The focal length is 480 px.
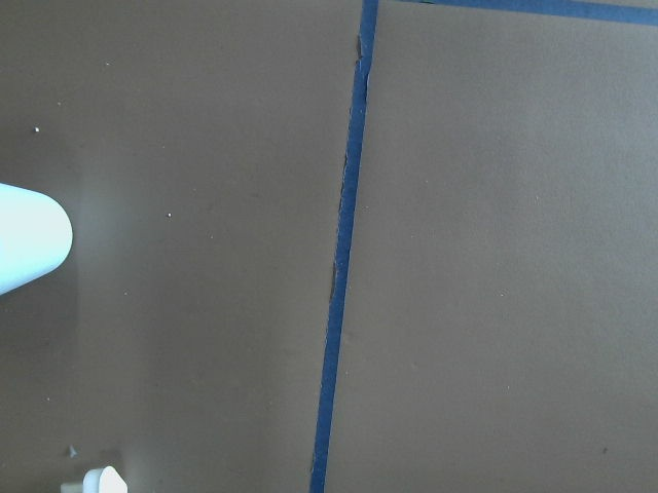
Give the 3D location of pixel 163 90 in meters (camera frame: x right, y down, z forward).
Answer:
(-0.110, -0.102, 0.315)

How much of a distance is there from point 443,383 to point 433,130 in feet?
0.560

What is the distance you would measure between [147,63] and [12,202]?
0.402 feet

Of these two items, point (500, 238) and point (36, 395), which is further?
point (36, 395)

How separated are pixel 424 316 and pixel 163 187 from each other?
196 millimetres

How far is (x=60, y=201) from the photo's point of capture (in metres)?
0.324

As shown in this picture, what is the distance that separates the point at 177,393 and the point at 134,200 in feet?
0.451

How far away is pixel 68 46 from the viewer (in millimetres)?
315

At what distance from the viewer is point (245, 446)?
0.335 meters

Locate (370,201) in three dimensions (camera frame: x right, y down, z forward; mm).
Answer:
(27, -29, 317)

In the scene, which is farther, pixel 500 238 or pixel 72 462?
pixel 72 462

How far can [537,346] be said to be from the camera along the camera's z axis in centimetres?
32.1

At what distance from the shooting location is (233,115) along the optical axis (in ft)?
1.034

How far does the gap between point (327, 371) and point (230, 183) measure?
5.68 inches

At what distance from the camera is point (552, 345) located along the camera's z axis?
0.321 m

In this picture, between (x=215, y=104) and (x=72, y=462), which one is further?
(x=72, y=462)

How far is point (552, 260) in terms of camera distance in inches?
12.43

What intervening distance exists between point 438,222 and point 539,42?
13.1cm

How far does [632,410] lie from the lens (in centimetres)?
32.2

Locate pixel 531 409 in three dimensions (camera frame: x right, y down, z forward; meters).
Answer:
(0.137, 0.113, 0.325)

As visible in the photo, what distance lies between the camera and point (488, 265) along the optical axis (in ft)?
1.041
